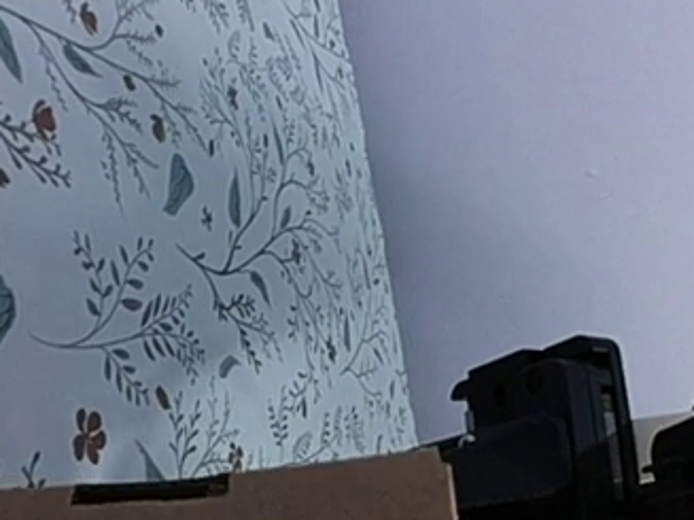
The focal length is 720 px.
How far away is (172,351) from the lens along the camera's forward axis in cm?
25.6

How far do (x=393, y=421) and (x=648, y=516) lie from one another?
0.472 metres

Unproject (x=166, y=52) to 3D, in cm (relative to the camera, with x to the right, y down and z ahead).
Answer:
(-7.7, -8.9, 29.5)

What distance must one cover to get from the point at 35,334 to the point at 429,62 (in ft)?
2.158

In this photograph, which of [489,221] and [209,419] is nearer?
[209,419]

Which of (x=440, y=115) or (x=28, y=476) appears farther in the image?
(x=440, y=115)

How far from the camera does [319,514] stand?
105mm

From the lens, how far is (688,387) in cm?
71.8

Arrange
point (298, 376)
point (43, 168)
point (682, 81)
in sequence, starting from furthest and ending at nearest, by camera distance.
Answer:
point (682, 81) > point (298, 376) > point (43, 168)

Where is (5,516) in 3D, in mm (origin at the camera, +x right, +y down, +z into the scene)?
(-62, 47, 116)

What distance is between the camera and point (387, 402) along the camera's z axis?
617 millimetres

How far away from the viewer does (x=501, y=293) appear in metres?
0.757

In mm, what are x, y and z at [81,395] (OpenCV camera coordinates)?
(-77, 39, 197)

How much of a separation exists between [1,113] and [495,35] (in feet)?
2.181

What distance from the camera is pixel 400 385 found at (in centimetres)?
68.7

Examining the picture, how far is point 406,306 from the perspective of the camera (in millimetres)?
774

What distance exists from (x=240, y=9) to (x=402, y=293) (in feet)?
1.421

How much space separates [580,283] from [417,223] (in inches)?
7.34

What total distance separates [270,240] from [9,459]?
23.6 centimetres

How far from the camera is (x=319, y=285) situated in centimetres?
46.5

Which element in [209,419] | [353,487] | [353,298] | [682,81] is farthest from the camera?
[682,81]

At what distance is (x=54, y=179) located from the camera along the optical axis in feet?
0.661

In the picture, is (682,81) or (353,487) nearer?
(353,487)
